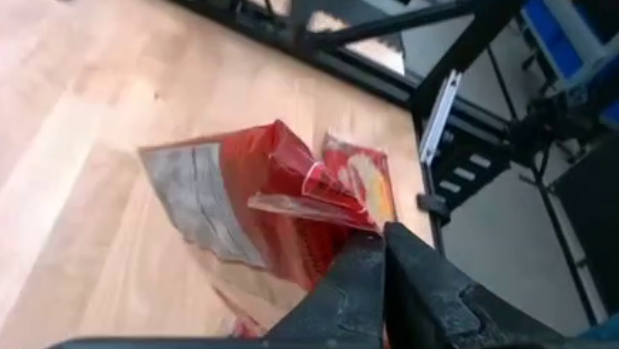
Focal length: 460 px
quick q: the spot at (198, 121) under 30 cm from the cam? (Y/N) N
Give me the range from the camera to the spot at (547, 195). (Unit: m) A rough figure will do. 2.59 m
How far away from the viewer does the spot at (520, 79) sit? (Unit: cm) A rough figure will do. 345 cm
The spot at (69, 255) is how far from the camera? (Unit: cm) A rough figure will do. 38 cm
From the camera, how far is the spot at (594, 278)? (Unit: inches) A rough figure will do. 87 in
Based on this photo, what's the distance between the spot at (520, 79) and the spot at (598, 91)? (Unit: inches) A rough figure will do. 118 in
